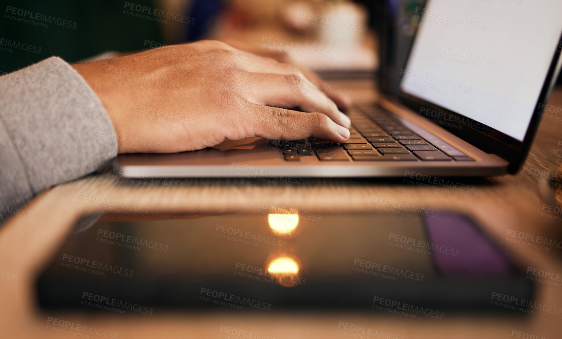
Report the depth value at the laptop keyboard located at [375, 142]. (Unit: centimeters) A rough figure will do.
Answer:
The depth is 21 cm.
